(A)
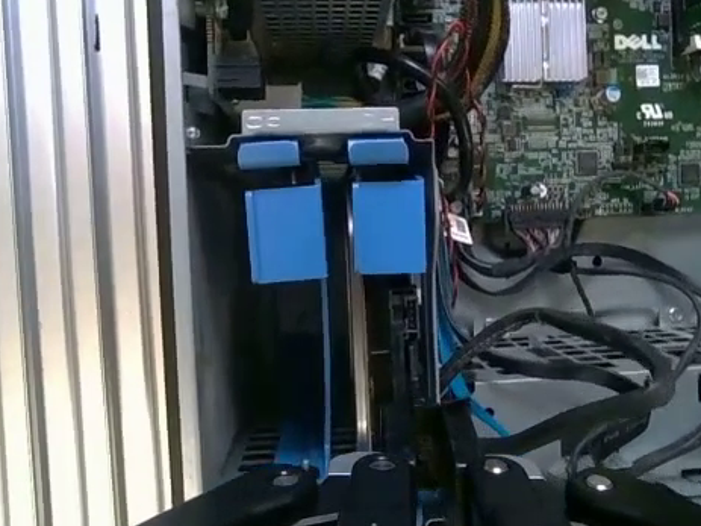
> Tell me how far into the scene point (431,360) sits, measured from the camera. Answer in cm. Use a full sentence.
In camera coordinates, point (431,360) has a depth of 18.1 centimeters.
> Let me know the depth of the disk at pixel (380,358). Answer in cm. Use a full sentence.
From the lens, the disk at pixel (380,358) is about 17.7 centimeters away.
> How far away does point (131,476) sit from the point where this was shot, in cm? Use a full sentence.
Point (131,476) has a depth from the camera of 31.8 centimeters.
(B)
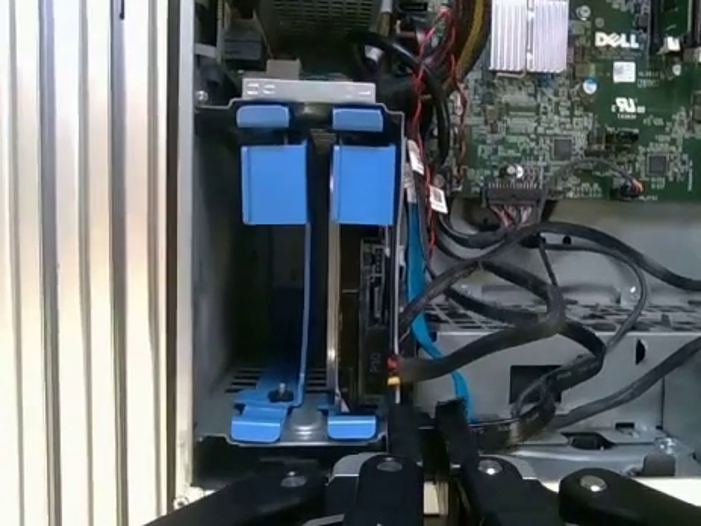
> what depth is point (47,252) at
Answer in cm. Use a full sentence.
The camera is separated from point (47,252) by 34.5 centimeters.
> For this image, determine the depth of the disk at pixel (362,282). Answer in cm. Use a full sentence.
The range from the camera to the disk at pixel (362,282) is 20.8 centimeters.
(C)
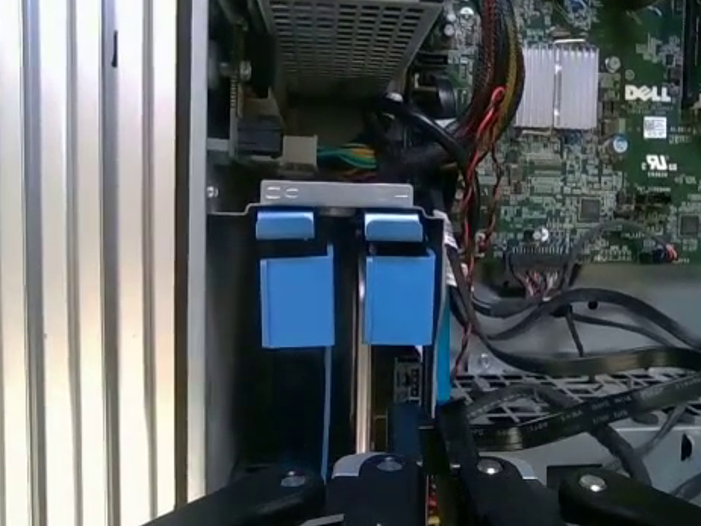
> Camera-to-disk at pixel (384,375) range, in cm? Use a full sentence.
Looking through the camera, the disk at pixel (384,375) is about 18.4 centimeters away.
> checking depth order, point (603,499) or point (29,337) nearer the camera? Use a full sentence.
Of point (603,499) and point (29,337), the one in front from the camera's view is point (603,499).
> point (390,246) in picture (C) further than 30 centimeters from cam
no
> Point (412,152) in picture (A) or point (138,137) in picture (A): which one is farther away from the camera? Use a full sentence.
Of point (412,152) in picture (A) and point (138,137) in picture (A), the one sitting further away is point (138,137) in picture (A).
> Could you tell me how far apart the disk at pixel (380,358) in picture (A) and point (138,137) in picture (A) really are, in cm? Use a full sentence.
The distance of the disk at pixel (380,358) in picture (A) from point (138,137) in picture (A) is about 20.3 centimeters.
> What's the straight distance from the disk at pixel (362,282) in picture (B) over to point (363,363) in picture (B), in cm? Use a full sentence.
The estimated distance from point (363,363) in picture (B) to the disk at pixel (362,282) in picture (B) is 2.8 centimeters.
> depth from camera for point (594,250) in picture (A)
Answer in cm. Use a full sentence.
Seen from the camera, point (594,250) in picture (A) lies at a depth of 31.5 centimeters.
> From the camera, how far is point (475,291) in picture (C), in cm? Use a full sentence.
Point (475,291) in picture (C) is at a depth of 32.4 centimeters.
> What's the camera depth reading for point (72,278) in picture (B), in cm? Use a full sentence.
The camera depth at point (72,278) in picture (B) is 34.7 centimeters.
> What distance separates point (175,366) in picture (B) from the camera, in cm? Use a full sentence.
Looking through the camera, point (175,366) in picture (B) is about 19.3 centimeters away.
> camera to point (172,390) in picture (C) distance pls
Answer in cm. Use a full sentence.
Point (172,390) in picture (C) lies at roughly 32.5 centimeters from the camera.
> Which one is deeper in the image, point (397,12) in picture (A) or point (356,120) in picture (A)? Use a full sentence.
In terms of distance to the camera, between point (356,120) in picture (A) and point (397,12) in picture (A) the larger belongs to point (397,12) in picture (A).
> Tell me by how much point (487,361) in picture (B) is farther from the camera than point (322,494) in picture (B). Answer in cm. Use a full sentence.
The range offset of point (487,361) in picture (B) beyond point (322,494) in picture (B) is 15.8 centimeters.
